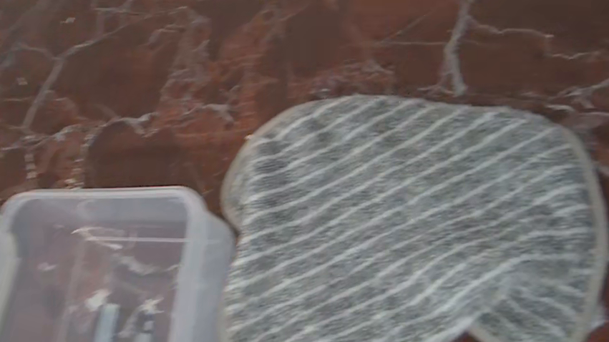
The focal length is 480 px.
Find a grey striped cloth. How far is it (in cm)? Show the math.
Pixel: (419, 223)
Edges: (223, 301), (596, 181)
Span in pixels = sqrt((596 - 223)**2 + (301 - 181)**2) = 392 px
Actual span ~ 24.2 cm
Depth = focal length * actual span / span in pixels = 480 * 24.2 / 392 = 29.6 cm
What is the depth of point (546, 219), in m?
0.281
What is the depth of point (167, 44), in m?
0.467
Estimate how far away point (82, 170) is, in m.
0.451
